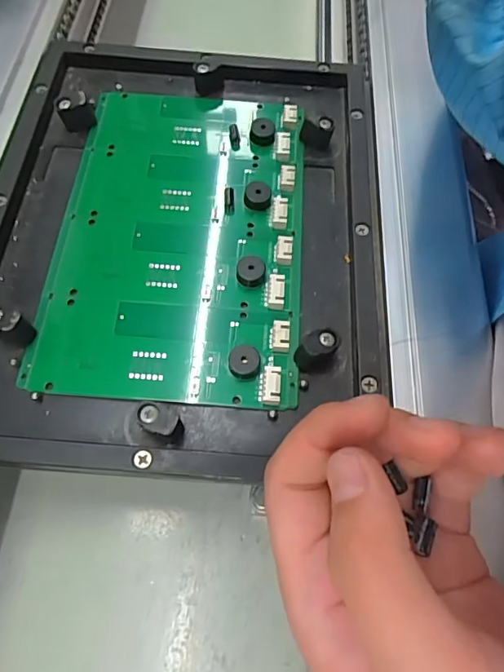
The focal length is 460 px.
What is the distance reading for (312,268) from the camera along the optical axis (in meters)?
0.23

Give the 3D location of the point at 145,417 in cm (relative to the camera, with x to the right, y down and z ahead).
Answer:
(-4.2, 3.2, 18.2)

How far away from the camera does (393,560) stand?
0.329 ft

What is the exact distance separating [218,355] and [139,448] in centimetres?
5.2

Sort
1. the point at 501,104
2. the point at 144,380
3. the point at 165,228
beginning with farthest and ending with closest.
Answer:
the point at 165,228 → the point at 144,380 → the point at 501,104

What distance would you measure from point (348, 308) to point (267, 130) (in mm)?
112

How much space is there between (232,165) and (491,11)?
5.46 inches

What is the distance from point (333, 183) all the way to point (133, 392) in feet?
0.51

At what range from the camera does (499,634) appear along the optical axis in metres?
0.13

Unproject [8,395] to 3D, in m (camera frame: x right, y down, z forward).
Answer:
(-0.104, 0.026, 0.198)

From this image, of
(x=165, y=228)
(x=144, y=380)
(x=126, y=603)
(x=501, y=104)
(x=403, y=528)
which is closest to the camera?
(x=403, y=528)

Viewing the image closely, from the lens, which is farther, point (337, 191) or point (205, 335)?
point (337, 191)

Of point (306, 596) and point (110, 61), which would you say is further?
point (110, 61)

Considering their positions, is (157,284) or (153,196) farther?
(153,196)

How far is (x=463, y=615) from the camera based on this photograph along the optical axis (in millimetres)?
131

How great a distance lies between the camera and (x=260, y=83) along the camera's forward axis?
284mm

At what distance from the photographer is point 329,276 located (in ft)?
0.75

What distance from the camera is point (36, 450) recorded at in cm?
18.0

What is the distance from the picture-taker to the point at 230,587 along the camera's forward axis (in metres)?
0.27

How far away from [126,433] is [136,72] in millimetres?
221

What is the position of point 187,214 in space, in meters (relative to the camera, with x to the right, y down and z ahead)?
(-0.033, -0.063, 0.240)

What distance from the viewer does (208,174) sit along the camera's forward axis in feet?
0.82

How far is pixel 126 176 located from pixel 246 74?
101mm
